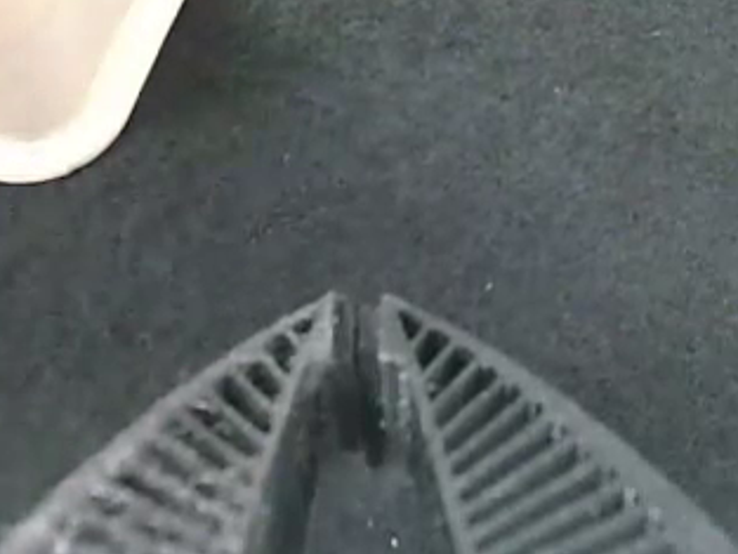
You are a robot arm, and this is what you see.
Input: Let me know the depth of the spot at pixel (145, 173). In millimetres, please. No need to be exact.
Output: About 220 mm.
Input: Let me know the depth of the spot at pixel (317, 232). In millimetres, please. No need to be exact.
Output: About 214 mm.
Input: Let me know the depth of the spot at pixel (729, 357). In millimetres, please. No need to be exact.
Output: About 202 mm.
